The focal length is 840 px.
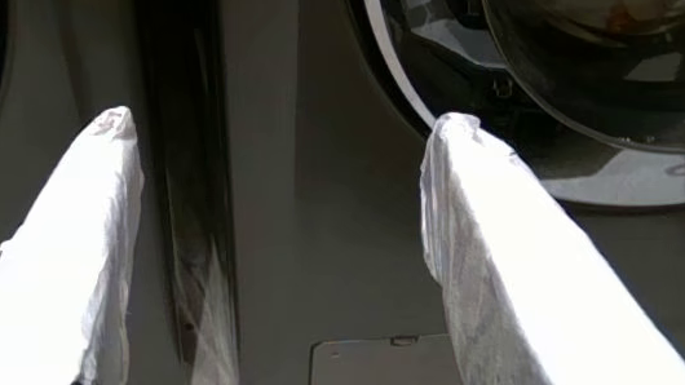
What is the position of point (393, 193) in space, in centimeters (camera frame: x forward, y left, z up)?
(62.0, -3.4, 0.0)

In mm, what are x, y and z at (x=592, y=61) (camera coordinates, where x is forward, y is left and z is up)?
(572, -158, 85)

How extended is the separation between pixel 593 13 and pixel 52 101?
339 mm

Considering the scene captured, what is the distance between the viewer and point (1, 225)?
0.566 meters

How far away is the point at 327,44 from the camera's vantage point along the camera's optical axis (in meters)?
0.514

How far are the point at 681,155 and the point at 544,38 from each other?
0.157m

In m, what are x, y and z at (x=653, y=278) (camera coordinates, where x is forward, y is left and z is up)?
(0.760, -0.259, -0.073)

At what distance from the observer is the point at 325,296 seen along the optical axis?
0.703m

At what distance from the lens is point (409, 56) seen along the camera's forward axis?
0.521 metres

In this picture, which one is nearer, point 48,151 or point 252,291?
point 48,151

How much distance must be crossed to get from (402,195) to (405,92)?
0.343 feet

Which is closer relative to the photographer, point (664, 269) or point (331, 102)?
point (331, 102)

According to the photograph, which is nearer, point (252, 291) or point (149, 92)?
point (149, 92)

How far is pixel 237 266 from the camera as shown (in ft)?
2.272

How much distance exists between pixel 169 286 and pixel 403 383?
0.822 ft

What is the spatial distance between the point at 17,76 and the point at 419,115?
256mm

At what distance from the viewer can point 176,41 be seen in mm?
570

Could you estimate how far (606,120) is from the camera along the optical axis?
597 mm

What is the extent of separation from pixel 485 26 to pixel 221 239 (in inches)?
12.20

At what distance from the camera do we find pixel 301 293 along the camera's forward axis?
2.289 ft

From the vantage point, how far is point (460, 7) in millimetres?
501
